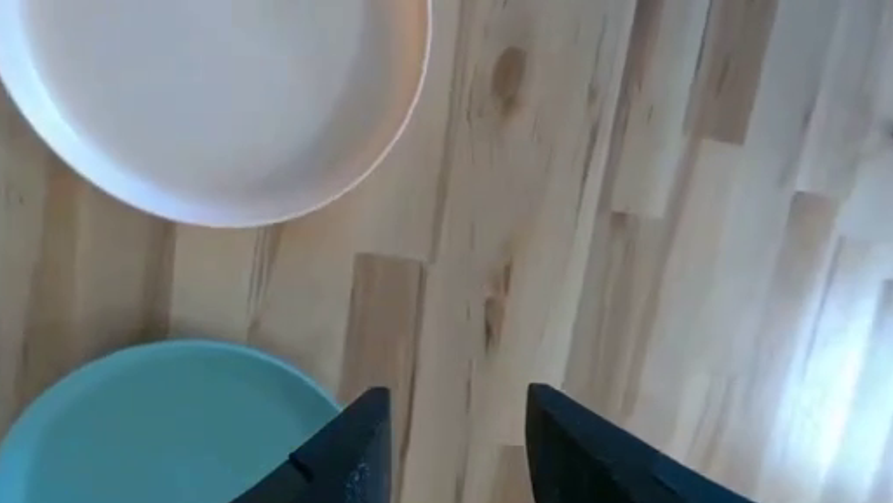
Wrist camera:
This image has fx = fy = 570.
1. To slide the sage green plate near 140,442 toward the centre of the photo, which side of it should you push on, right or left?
left
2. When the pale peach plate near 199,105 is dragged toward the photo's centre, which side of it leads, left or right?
right
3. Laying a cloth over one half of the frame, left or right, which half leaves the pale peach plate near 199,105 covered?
left
